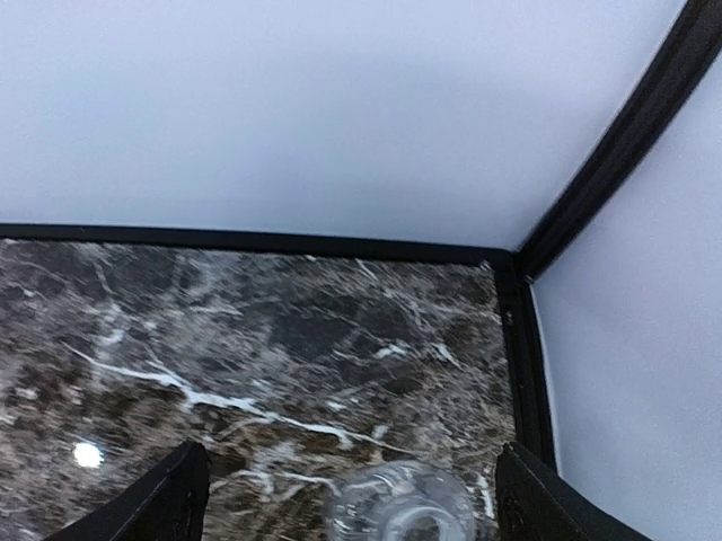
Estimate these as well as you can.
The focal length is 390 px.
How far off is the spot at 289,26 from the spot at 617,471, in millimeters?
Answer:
428 mm.
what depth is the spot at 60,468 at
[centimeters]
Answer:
23.8 cm.
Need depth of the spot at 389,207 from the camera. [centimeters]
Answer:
37.0 cm.
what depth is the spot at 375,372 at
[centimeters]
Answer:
32.3 cm.
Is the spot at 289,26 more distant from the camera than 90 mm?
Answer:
Yes.
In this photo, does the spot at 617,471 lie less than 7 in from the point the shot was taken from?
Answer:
No.
